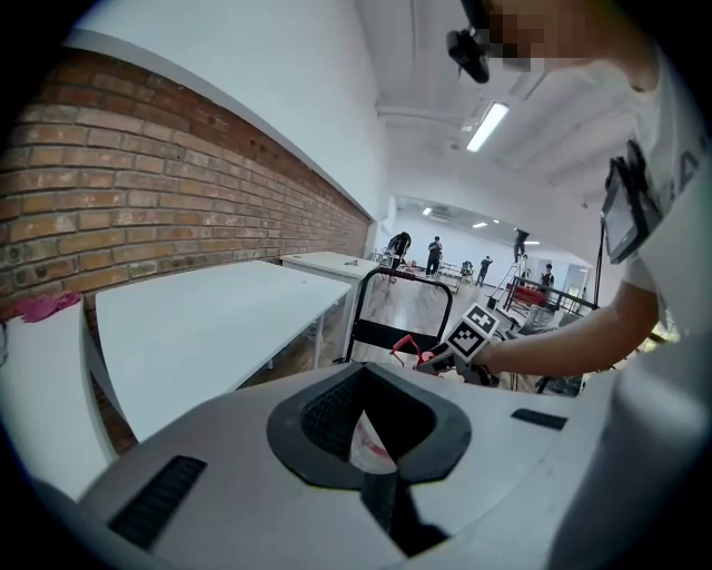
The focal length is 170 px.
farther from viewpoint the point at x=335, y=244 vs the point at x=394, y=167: The point at x=394, y=167.
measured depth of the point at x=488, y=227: 4.39m.
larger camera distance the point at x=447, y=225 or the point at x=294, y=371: The point at x=447, y=225.
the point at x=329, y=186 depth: 1.50m.
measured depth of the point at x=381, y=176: 2.83m.
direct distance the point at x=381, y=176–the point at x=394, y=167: 0.79m.
